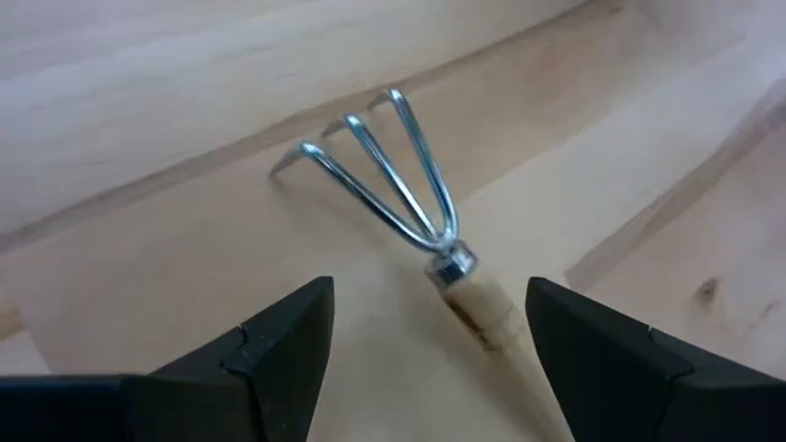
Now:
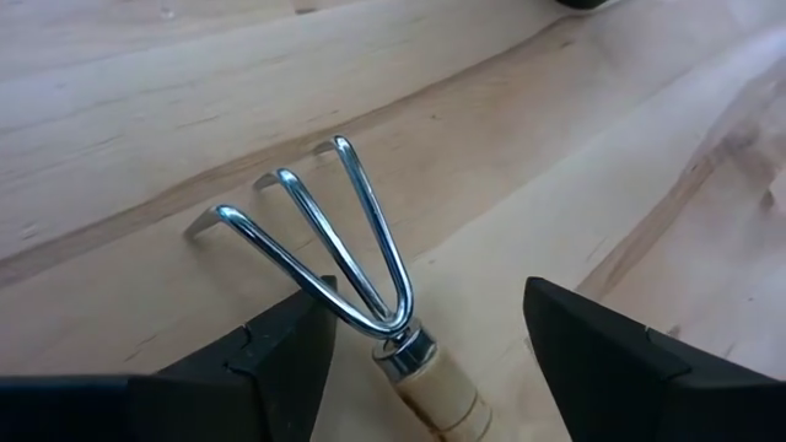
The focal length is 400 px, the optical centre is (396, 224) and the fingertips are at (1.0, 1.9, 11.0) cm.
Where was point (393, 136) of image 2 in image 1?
[447, 92]
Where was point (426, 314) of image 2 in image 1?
[471, 240]
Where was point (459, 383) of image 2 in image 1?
[497, 294]
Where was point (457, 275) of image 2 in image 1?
[502, 212]
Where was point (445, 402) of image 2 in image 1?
[484, 306]
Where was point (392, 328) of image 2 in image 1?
[441, 247]
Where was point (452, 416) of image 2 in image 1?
[490, 318]
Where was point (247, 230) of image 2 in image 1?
[326, 164]
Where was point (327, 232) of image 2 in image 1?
[388, 170]
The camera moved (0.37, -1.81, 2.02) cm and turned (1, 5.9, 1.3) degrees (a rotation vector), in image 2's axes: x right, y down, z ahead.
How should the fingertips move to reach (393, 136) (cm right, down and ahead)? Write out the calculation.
In image 1: (447, 92)
Lens distortion: small
With the camera's turn undone = (447, 92) rotated by (-1, -5.9, -1.3) degrees = (402, 100)
Shift in y = 100 − 136 = -36 px
Pixels from centre = 100 − 224 = -124 px
Depth = (focal length × move down − pixels from centre × move ahead) ÷ shift = (400 × (-1.81) − (-124) × 2.02) ÷ (-36) = (-724 − (-250.48)) ÷ (-36) = -473.52 ÷ (-36) = 13.2 cm
Right of the camera = (x − centre x) × depth ÷ focal length = (393 − 396) × 13.2 ÷ 400 = -0.1 cm
Down from the camera = (y − centre y) × depth ÷ focal length = (136 − 224) × 13.2 ÷ 400 = -2.9 cm
Offset = (right, down, depth) − fingertips = (-0.1, -2.9, 13.2) − (1.0, 1.9, 11.0) = (-1.1, -4.8, 2.2) cm
Between the fingers? no
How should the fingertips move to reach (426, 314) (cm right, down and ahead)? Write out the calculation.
In image 1: (471, 240)
Lens distortion: small
With the camera's turn undone = (471, 240) rotated by (-1, -5.9, -1.3) degrees = (429, 246)
Shift in y = 246 − 314 = -68 px
Pixels from centre = 246 − 224 = 22 px
Depth = (focal length × move down − pixels from centre × move ahead) ÷ shift = (400 × (-1.81) − 22 × 2.02) ÷ (-68) = (-724 − 44.44) ÷ (-68) = -768.44 ÷ (-68) = 11.3 cm
Right of the camera = (x − centre x) × depth ÷ focal length = (426 − 396) × 11.3 ÷ 400 = 0.8 cm
Down from the camera = (y − centre y) × depth ÷ focal length = (314 − 224) × 11.3 ÷ 400 = 2.5 cm
Offset = (right, down, depth) − fingertips = (0.8, 2.5, 11.3) − (1.0, 1.9, 11.0) = (-0.2, 0.6, 0.3) cm
Between the fingers? yes
